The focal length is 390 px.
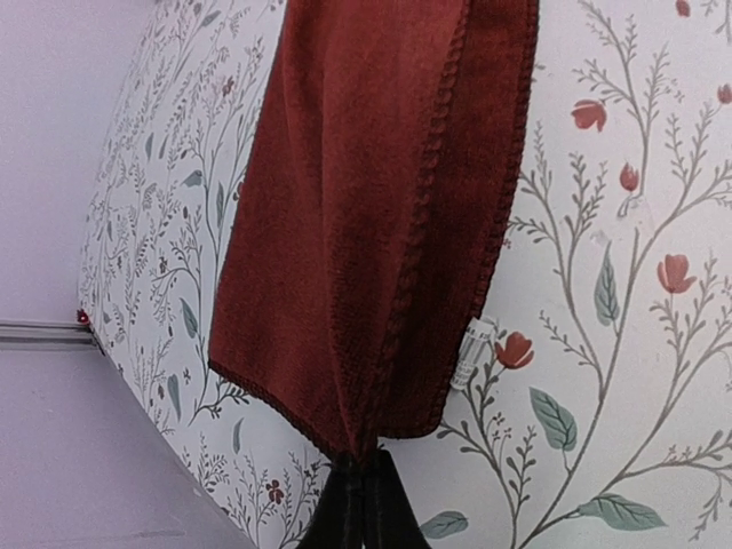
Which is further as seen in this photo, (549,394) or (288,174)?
(288,174)

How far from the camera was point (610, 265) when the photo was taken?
0.100m

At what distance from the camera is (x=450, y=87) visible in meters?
0.119

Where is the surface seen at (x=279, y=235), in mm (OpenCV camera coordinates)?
(-37, -15, 169)

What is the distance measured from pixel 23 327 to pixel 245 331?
46.6 centimetres

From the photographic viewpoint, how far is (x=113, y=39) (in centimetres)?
39.6

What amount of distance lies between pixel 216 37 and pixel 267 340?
0.251m

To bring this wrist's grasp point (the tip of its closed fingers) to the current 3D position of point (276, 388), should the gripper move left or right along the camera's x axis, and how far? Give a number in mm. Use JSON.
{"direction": "left", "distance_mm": 38}

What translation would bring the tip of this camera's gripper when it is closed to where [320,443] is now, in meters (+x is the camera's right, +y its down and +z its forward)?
(-0.018, 0.021, 0.057)

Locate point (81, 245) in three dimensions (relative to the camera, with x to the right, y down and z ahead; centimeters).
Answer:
(-39.7, -3.3, 45.4)

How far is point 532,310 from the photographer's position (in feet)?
0.374

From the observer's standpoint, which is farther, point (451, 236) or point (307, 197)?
point (307, 197)

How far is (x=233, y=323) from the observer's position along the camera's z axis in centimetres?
18.1

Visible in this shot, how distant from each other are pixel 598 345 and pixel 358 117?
0.362ft

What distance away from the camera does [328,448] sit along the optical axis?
0.483 feet

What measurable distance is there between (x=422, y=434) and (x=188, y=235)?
0.651ft

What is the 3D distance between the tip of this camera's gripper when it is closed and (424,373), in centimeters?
4.3

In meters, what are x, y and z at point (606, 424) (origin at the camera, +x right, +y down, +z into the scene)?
(0.073, 0.047, 0.095)

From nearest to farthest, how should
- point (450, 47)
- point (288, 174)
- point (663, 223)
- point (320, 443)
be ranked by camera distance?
point (663, 223) → point (450, 47) → point (320, 443) → point (288, 174)

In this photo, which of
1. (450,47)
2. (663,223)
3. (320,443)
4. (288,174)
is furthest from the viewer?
(288,174)

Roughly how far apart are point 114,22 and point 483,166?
55.4cm

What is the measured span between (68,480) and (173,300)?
0.208 metres

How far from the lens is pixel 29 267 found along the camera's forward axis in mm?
397

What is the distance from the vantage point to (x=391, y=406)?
13.0 cm

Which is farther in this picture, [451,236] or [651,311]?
[451,236]

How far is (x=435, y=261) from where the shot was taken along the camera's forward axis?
125mm

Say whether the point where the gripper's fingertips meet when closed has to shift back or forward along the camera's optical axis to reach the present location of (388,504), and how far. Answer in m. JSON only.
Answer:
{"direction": "back", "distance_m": 0.026}
